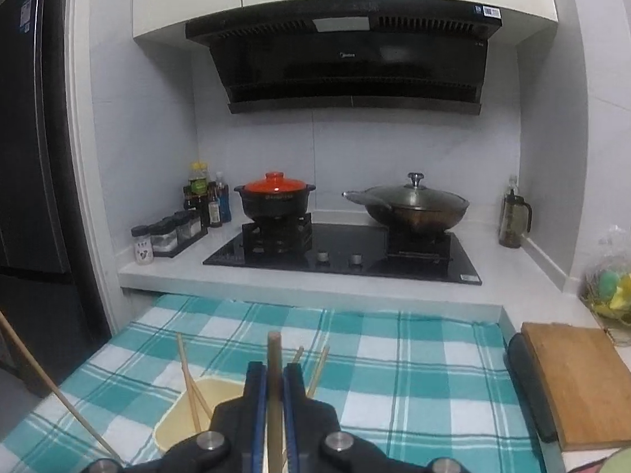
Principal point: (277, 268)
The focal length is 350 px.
Where in 3D space is the lidded wok, relative to the camera? Use the camera axes x right, y down, z forward and give the answer in inches.
13.9, -7.0, 32.0
